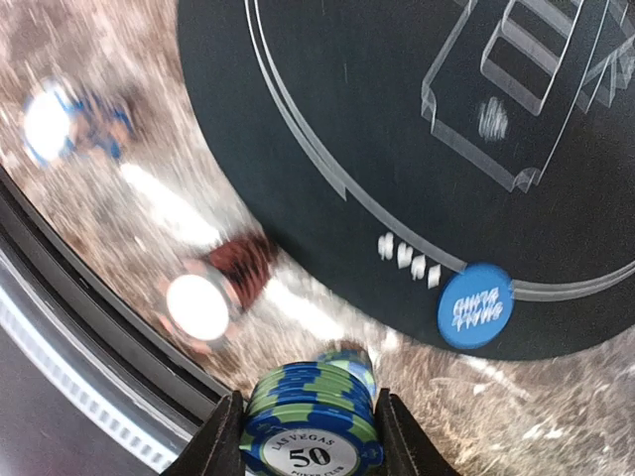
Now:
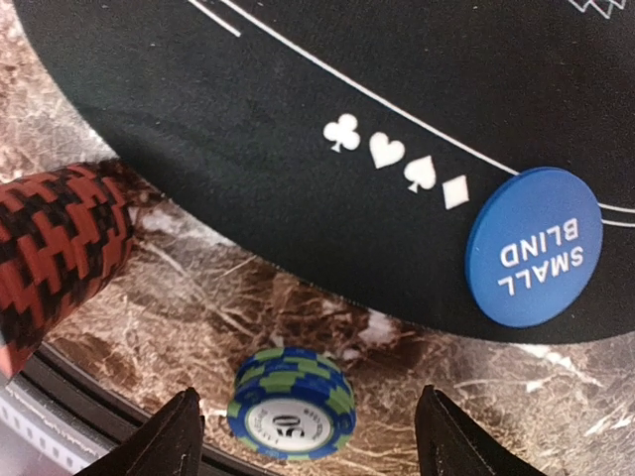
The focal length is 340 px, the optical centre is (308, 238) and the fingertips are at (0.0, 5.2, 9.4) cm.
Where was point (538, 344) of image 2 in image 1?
[479, 358]
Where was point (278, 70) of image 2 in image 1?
[361, 212]
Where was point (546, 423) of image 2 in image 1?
[491, 420]
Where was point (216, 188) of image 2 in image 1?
[323, 261]
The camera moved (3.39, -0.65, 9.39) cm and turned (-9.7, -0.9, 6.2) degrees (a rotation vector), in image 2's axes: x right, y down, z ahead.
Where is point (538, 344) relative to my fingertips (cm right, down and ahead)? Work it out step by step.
Match in image 1: (479, 358)
Lens distortion: noticeable, but triangulation still works here
Without the rotation = (479, 358) rotated by (9.7, 0.9, -6.2) degrees = (487, 279)
Parallax in y = 279 - 344 = -65 px
Pixels from centre = 279 - 238 = 41 px
Depth = (focal length × move down - pixels from centre × move ahead) / parallax = (340 × (-0.65) - 41 × 9.39) / (-65) = (-221 - 384.99) / (-65) = -605.99 / (-65) = 9.3 cm
Right of the camera ≈ 7.8 cm
Down from the camera ≈ 3.6 cm
Offset = (right, down, depth) - fingertips = (7.8, 3.6, 9.3) - (0.0, 5.2, 9.4) = (7.8, -1.6, -0.1) cm
Between the fingers? no
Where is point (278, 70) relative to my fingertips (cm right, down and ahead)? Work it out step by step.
Match in image 1: (361, 212)
Lens distortion: noticeable, but triangulation still works here
Without the rotation = (361, 212) rotated by (9.7, 0.9, -6.2) degrees = (362, 147)
Parallax in x = 362 - 278 = 84 px
Pixels from centre = 362 - 308 = 54 px
Depth = (focal length × move right - pixels from centre × move ahead) / parallax = (340 × 3.39 - 54 × 9.39) / 84 = (1152.6 - 507.06) / 84 = 645.54 / 84 = 7.7 cm
Right of the camera ≈ -0.7 cm
Down from the camera ≈ -4.1 cm
Offset = (right, down, depth) - fingertips = (-0.7, -4.1, 7.7) - (0.0, 5.2, 9.4) = (-0.7, -9.3, -1.7) cm
Between the fingers? no
